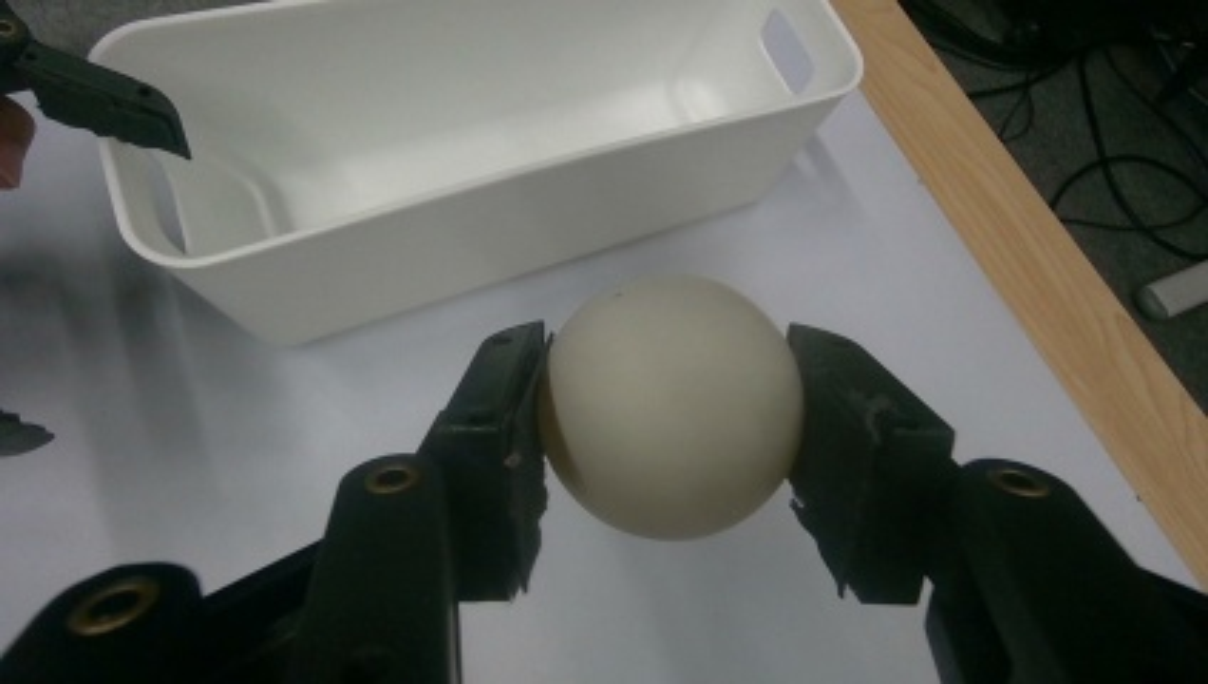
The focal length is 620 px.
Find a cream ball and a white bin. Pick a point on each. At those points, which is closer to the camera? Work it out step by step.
Cream ball: at (670, 408), depth ~ 8.3 cm
White bin: at (471, 158), depth ~ 32.0 cm
Compare the depths: 8.3 < 32.0
Answer: cream ball
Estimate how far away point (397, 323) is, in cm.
28.5
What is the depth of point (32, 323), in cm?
26.3
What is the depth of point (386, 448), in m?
0.27
